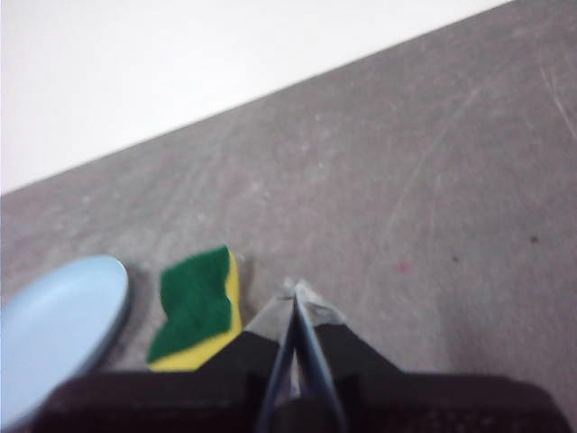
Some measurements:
**To center the gripper on the plate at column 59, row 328, go left or right?**
left

**How far ahead along the tool axis is the sponge from the TCP (mm)?**
approx. 149 millimetres

